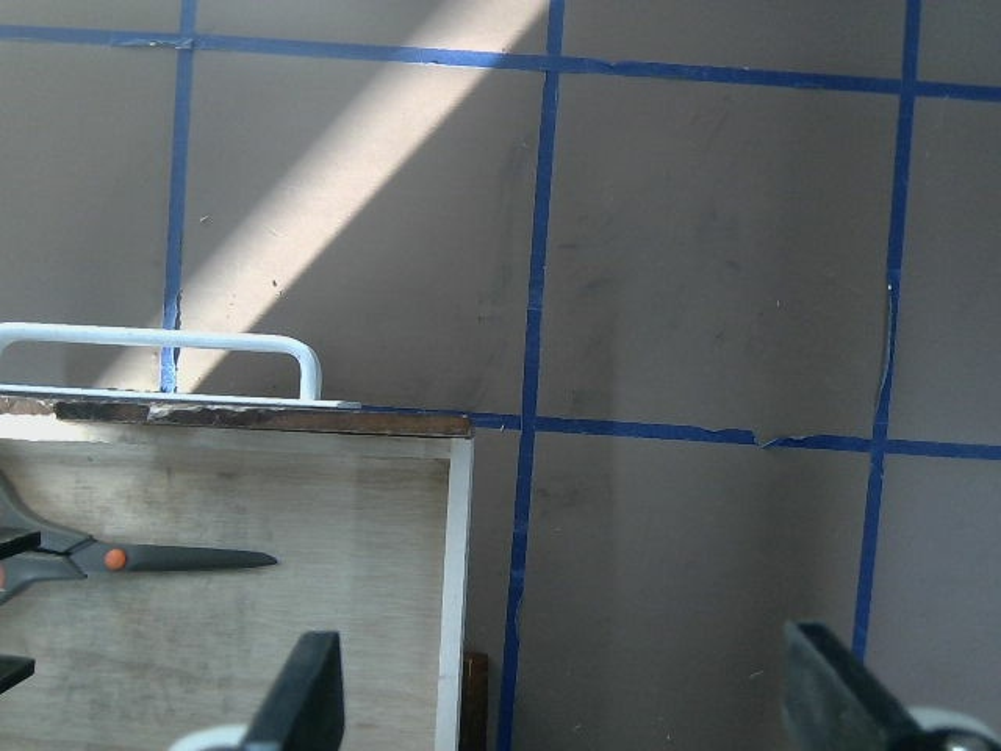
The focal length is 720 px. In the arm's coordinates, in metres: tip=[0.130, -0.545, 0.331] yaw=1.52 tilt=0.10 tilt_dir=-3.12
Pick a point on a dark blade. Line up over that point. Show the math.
Dark blade: at (99, 556)
Where the gripper would land: (527, 465)
Error right in the picture ≈ -0.221 m
Error up in the picture ≈ -0.028 m
Picture right, in the arm's axes = (cos(yaw), sin(yaw)) = (cos(1.52), sin(1.52)) = (0.051, 0.999)
Picture up, in the arm's axes = (-sin(yaw), cos(yaw)) = (-0.999, 0.051)
Move = error right * picture right + error up * picture up = -0.221 * (0.051, 0.999) + (-0.028) * (-0.999, 0.051) = (0.017, -0.222) m
New position = tip + move = (0.130, -0.545) + (0.017, -0.222) = (0.147, -0.767) m
Distance to move = sqrt(0.017^2 + (-0.222)^2) = 0.223 m
Already lined up (within 0.02 m)? 0.223 >= 0.02, so no
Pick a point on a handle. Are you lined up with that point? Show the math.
Handle: at (11, 332)
Where the gripper would land: (527, 465)
Error right in the picture ≈ -0.263 m
Error up in the picture ≈ 0.086 m
Picture right, in the arm's axes = (cos(yaw), sin(yaw)) = (cos(1.52), sin(1.52)) = (0.051, 0.999)
Picture up, in the arm's axes = (-sin(yaw), cos(yaw)) = (-0.999, 0.051)
Move = error right * picture right + error up * picture up = -0.263 * (0.051, 0.999) + 0.086 * (-0.999, 0.051) = (-0.099, -0.258) m
New position = tip + move = (0.130, -0.545) + (-0.099, -0.258) = (0.031, -0.803) m
Distance to move = sqrt((-0.099)^2 + (-0.258)^2) = 0.276 m
Lined up (within 0.02 m)? 0.276 >= 0.02, so no
